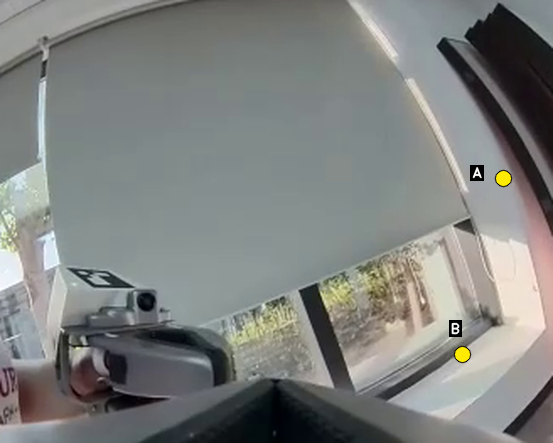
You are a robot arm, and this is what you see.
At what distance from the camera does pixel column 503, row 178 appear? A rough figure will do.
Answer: 34 inches
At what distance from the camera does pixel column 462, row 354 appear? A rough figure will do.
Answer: 35 inches
